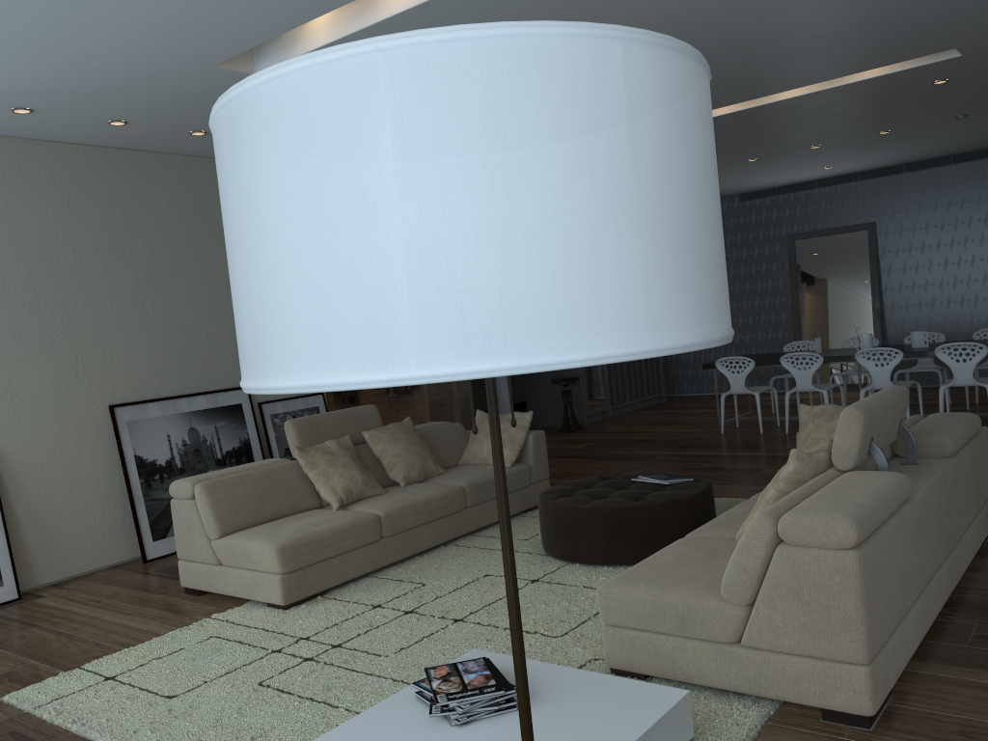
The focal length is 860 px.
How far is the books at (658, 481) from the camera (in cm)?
524.4
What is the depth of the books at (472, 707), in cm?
283.5
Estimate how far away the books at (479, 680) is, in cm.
284.0
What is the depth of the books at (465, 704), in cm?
283.3
